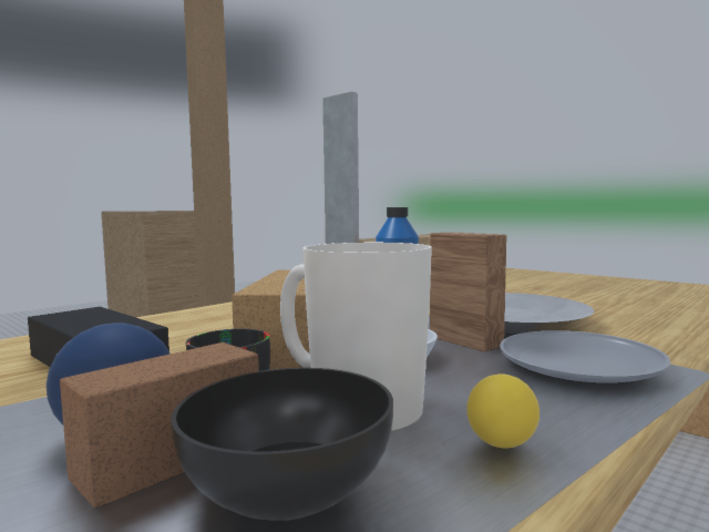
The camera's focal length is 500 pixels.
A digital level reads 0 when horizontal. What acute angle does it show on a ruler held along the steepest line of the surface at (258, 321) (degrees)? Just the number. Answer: 90
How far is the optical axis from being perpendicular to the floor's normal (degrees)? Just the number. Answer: 7
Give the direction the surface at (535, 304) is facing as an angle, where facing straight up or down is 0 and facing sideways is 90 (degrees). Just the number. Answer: 30
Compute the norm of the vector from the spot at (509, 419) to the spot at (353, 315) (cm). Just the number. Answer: 10.1
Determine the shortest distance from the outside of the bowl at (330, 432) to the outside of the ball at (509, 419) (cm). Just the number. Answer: 5.4
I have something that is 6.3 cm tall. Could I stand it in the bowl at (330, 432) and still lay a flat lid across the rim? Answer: no
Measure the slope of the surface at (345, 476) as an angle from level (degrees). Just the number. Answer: 73
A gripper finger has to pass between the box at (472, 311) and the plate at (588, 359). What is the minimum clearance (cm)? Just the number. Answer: 1.0
